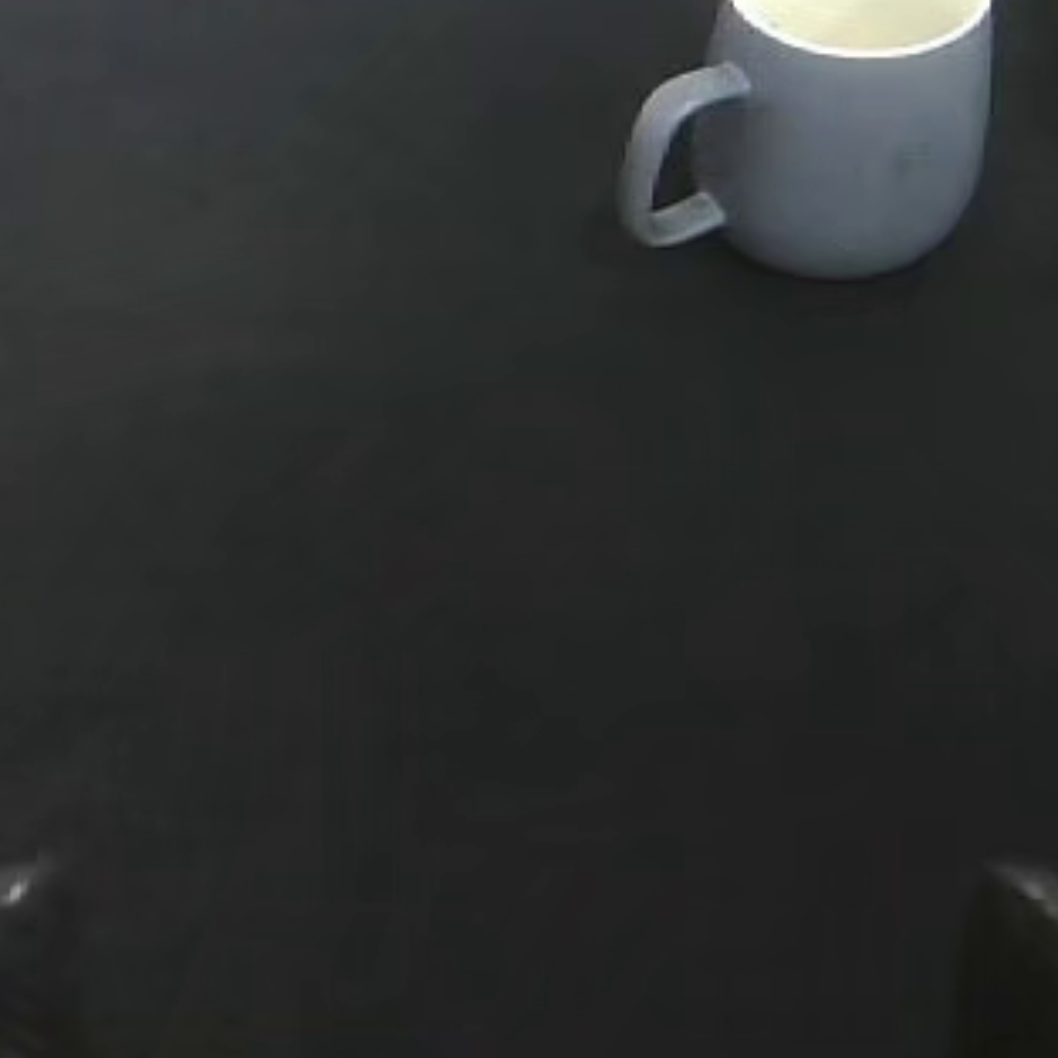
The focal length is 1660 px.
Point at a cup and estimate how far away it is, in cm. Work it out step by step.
Position in the image: (843, 92)
Edge pixels: (707, 67), (985, 121)
Size in the image = sqrt((985 - 707)**2 + (121 - 67)**2) = 283 px
True size ~ 8.3 cm
Depth = focal length * true size / size in the image = 1660 * 8.3 / 283 = 48.7 cm
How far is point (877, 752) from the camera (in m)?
0.40
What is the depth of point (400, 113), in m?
0.59
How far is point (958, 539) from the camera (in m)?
0.44
